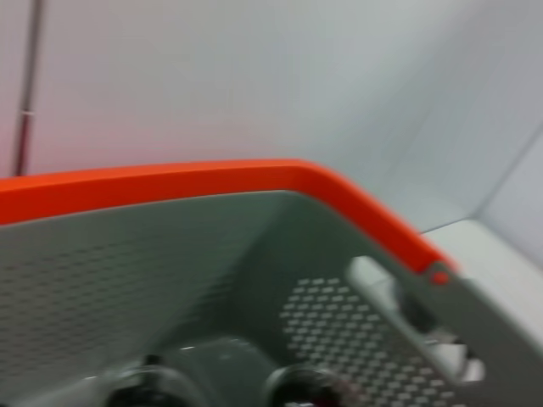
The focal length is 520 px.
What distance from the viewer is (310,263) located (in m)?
0.412

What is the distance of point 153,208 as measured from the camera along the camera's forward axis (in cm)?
32.0

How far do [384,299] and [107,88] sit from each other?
0.831 feet

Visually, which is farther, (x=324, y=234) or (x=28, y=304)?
(x=324, y=234)

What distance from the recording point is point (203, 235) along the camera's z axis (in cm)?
36.7

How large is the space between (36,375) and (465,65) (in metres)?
0.462

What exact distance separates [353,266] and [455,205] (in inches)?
18.05

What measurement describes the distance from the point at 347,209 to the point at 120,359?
21.0cm

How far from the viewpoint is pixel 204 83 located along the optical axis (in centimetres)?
31.9

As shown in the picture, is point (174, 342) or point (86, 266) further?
point (174, 342)

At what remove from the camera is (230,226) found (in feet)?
1.247

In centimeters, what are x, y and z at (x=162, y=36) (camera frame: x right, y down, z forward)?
(-5.6, -9.2, 28.0)

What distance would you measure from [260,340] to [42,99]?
28.2 cm

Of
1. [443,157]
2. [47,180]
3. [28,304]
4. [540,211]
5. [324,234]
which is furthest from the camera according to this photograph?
[540,211]

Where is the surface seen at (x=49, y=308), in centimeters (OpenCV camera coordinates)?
(-13.3, 6.2, 32.1)

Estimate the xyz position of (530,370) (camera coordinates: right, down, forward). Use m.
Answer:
(0.159, 0.098, 0.313)

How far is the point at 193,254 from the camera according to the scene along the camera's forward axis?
0.375m

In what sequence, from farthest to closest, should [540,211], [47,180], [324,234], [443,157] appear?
[540,211]
[443,157]
[324,234]
[47,180]

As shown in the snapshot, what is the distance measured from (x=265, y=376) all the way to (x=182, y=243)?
16.0cm

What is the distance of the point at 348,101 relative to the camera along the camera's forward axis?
0.427m

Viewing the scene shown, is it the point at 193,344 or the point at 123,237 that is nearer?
the point at 123,237

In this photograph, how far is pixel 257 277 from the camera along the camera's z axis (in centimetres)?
43.0

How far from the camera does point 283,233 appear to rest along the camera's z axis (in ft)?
1.348
